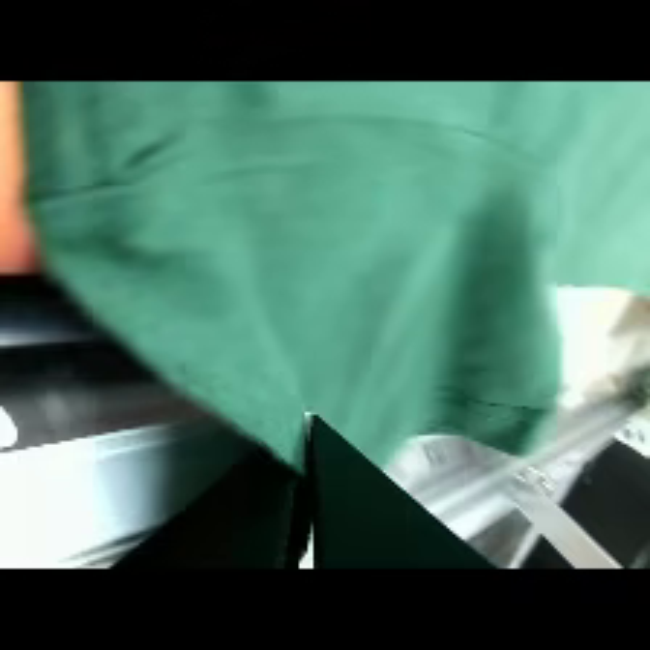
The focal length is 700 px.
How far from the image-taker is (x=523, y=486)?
1.391ft

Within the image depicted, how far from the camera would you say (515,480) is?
0.427 meters

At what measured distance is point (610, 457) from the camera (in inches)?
21.66

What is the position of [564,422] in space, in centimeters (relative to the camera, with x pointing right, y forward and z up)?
(19.4, 51.8, -6.4)

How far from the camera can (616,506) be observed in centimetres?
53.0

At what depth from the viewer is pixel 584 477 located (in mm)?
542

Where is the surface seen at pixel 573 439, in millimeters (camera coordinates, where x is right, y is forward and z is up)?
(200, 515, -77)

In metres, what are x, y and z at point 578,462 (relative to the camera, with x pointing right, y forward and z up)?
(0.206, 0.520, -0.095)

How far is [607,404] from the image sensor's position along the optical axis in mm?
593

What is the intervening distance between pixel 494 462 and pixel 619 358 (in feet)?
0.607

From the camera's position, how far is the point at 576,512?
547 millimetres

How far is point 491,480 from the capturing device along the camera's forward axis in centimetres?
41.3

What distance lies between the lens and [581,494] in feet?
1.785
